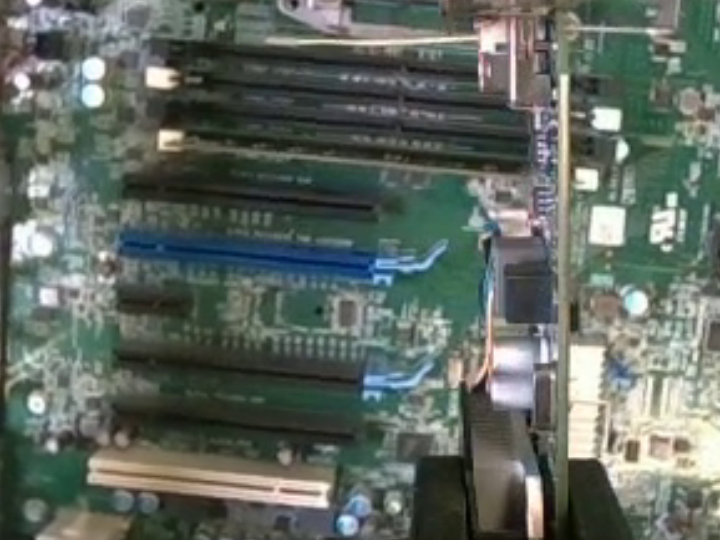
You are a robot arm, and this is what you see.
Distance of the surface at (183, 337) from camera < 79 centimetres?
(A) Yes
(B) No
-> (A) Yes
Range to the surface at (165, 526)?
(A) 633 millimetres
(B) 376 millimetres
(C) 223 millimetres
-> (B) 376 millimetres
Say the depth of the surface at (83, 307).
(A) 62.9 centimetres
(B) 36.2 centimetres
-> (B) 36.2 centimetres
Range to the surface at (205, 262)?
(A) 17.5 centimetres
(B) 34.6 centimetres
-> (B) 34.6 centimetres
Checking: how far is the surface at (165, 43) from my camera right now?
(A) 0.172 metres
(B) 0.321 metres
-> (B) 0.321 metres
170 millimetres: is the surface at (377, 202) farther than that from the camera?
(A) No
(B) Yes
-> (B) Yes
